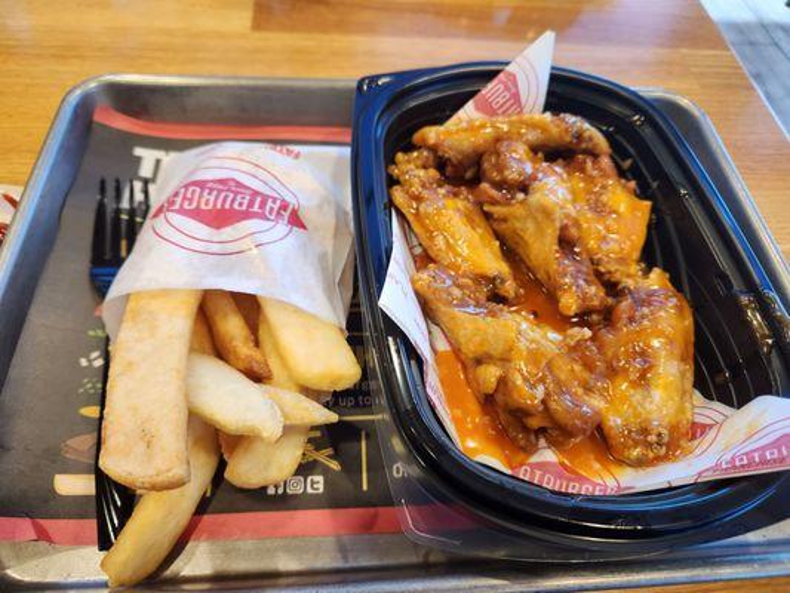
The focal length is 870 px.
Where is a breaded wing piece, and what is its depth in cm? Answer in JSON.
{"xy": [648, 372], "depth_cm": 33.6}
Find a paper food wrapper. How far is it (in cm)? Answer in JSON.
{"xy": [248, 229], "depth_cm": 35.8}
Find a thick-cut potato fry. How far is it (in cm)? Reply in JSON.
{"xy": [150, 392], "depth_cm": 30.0}
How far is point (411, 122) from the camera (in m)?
0.410
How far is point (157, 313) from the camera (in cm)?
32.4
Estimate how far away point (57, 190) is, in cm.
41.8
